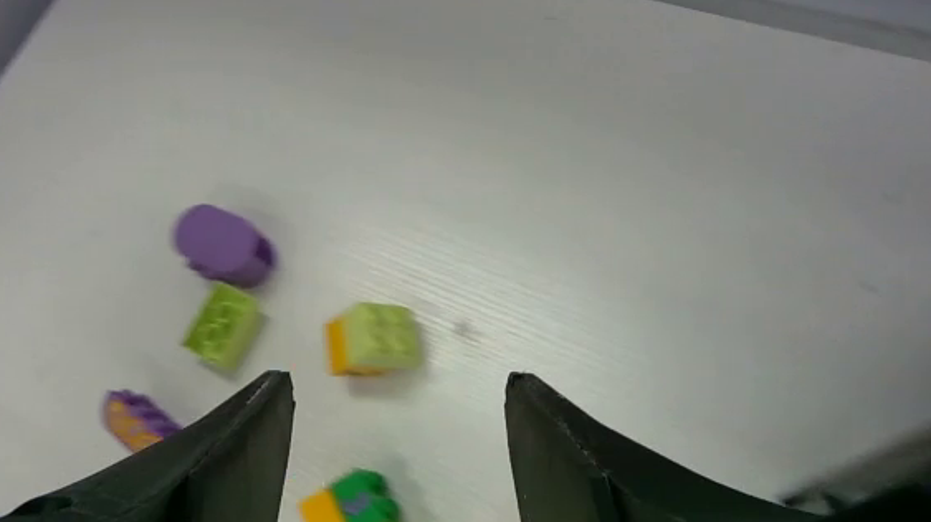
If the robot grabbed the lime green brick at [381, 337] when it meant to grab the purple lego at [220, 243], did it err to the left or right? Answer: Right
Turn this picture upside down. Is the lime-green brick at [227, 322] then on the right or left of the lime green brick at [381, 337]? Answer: Right
